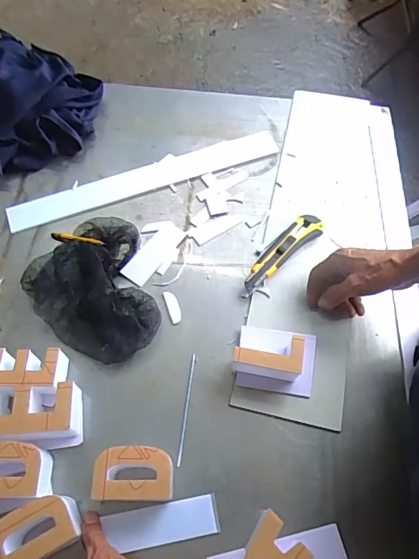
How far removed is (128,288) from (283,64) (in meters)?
1.933

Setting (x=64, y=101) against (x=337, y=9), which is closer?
(x=64, y=101)

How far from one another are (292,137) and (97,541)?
67.2 cm

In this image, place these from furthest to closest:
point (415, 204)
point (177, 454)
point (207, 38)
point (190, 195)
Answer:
point (207, 38), point (415, 204), point (190, 195), point (177, 454)

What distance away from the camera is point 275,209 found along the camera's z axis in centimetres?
67.0

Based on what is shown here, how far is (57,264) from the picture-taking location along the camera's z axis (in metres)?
0.581

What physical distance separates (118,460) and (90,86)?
25.53 inches

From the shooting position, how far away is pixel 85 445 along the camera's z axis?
498mm

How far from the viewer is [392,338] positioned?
57.8cm

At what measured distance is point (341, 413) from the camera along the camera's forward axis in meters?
0.521

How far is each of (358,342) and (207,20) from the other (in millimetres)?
2226

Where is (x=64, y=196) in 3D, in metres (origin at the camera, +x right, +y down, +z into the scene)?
(-0.233, -0.133, 0.676)

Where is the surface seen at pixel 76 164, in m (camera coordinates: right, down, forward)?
(-0.225, -0.195, 0.717)

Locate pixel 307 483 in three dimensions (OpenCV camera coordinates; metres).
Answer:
(0.113, 0.236, 0.480)

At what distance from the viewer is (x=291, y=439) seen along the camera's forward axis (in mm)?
505

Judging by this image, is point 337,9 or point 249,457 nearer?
point 249,457

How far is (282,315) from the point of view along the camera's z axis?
1.903 feet

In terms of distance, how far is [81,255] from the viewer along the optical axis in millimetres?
597

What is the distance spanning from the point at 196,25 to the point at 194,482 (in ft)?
7.703

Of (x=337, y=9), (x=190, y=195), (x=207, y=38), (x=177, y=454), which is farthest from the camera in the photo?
(x=337, y=9)

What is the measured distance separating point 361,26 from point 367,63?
11.78 inches

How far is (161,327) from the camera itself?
56.9 cm
